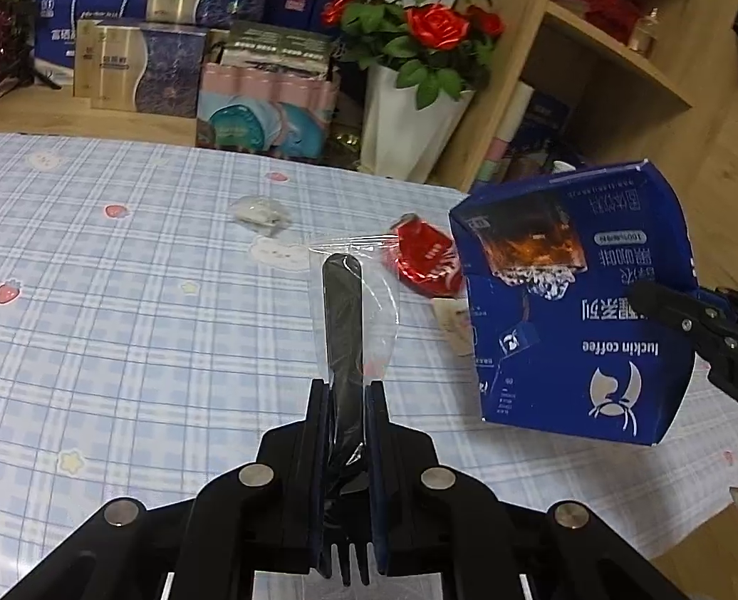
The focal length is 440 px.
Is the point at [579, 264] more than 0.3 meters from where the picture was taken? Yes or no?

no

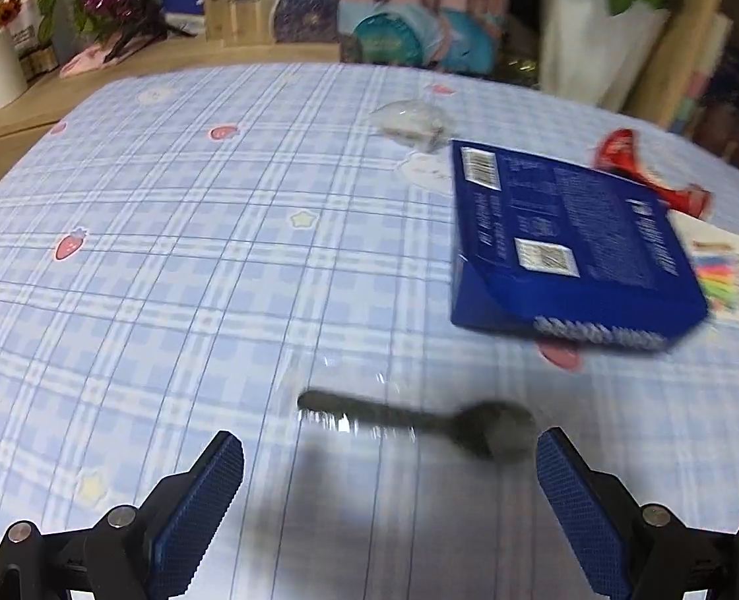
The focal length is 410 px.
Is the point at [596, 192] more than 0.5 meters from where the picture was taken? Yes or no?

no

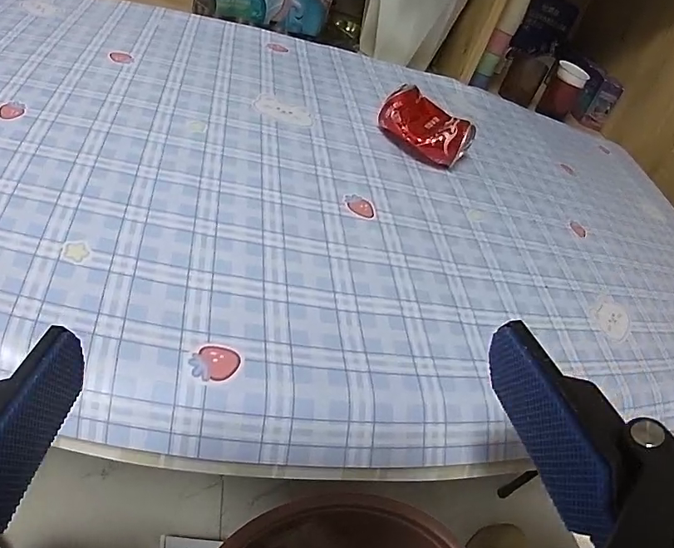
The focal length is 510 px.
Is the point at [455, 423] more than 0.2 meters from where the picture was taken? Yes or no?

yes

